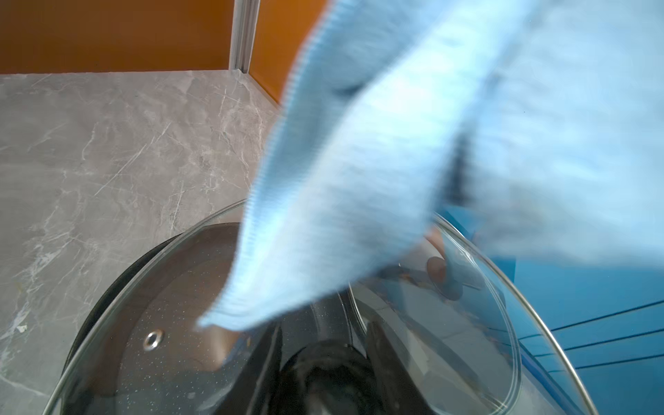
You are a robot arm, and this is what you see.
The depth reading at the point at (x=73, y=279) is 26.5 centimetres.
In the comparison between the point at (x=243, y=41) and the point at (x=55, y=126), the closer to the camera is the point at (x=55, y=126).
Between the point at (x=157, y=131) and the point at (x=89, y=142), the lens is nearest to the point at (x=89, y=142).
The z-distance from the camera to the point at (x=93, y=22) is 44.0 centimetres.
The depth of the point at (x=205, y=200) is 38.7 centimetres.
